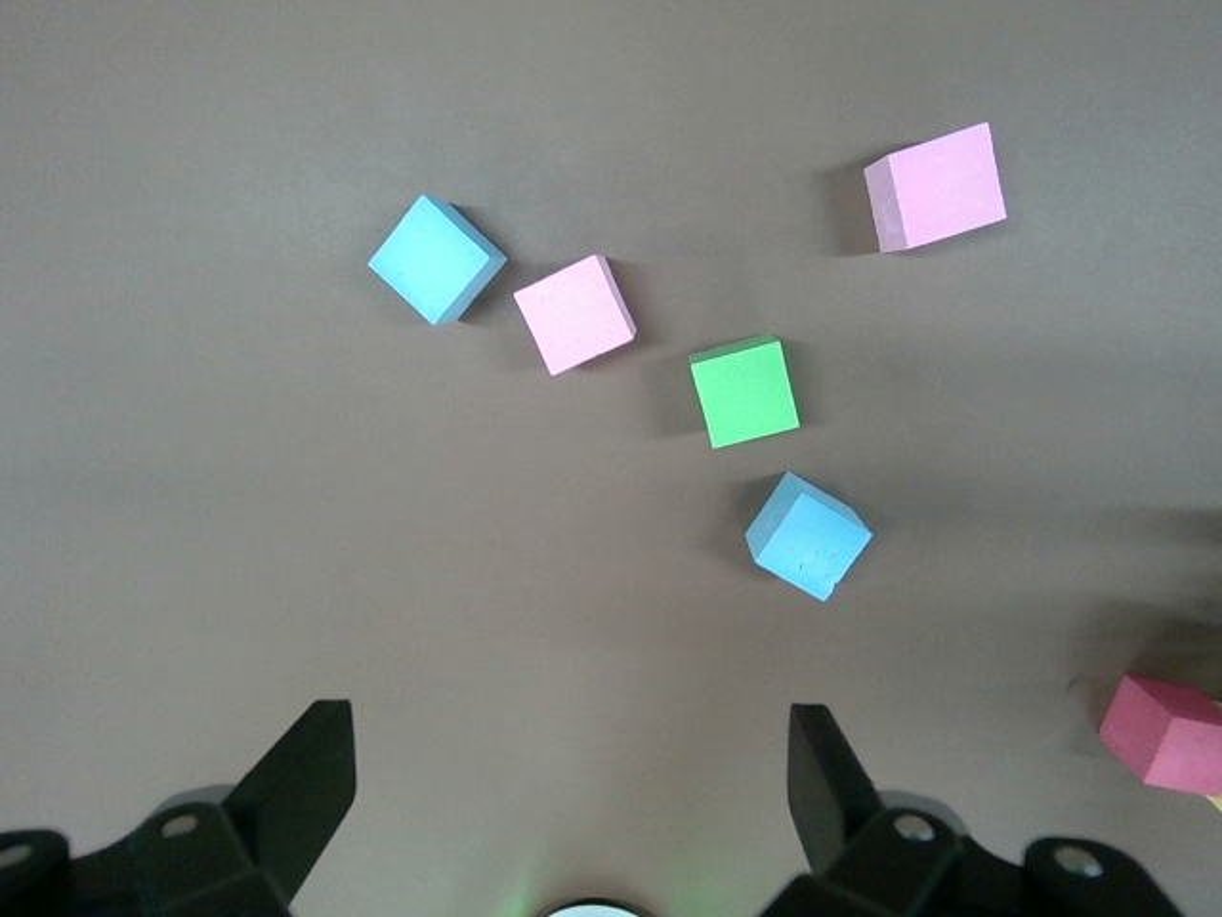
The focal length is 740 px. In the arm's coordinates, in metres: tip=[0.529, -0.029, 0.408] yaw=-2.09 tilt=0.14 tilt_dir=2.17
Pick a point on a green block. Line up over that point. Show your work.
Green block: at (739, 377)
Going straight down, the gripper lands at: (636, 432)
Error right in the image ~ 0.072 m
Error up in the image ~ 0.048 m
Image right, in the arm's axes = (cos(yaw), sin(yaw)) = (cos(-2.09), sin(-2.09)) = (-0.496, -0.868)
Image up, in the arm's axes = (-sin(yaw), cos(yaw)) = (0.868, -0.496)
Move = error right * image right + error up * image up = 0.072 * (-0.496, -0.868) + 0.048 * (0.868, -0.496) = (0.006, -0.086) m
Target = tip + move = (0.529, -0.029) + (0.006, -0.086) = (0.535, -0.115) m
Length of the move = sqrt(0.006**2 + (-0.086)**2) = 0.086 m
Lined up before the move (within 0.02 m)? 0.086 >= 0.02, so no
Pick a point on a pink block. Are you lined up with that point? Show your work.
Pink block: at (936, 190)
Going straight down, the gripper lands at: (636, 432)
Error right in the image ~ 0.191 m
Error up in the image ~ 0.163 m
Image right, in the arm's axes = (cos(yaw), sin(yaw)) = (cos(-2.09), sin(-2.09)) = (-0.496, -0.868)
Image up, in the arm's axes = (-sin(yaw), cos(yaw)) = (0.868, -0.496)
Move = error right * image right + error up * image up = 0.191 * (-0.496, -0.868) + 0.163 * (0.868, -0.496) = (0.047, -0.247) m
Target = tip + move = (0.529, -0.029) + (0.047, -0.247) = (0.576, -0.276) m
Length of the move = sqrt(0.047**2 + (-0.247)**2) = 0.251 m
Lined up (within 0.02 m)? 0.251 >= 0.02, so no
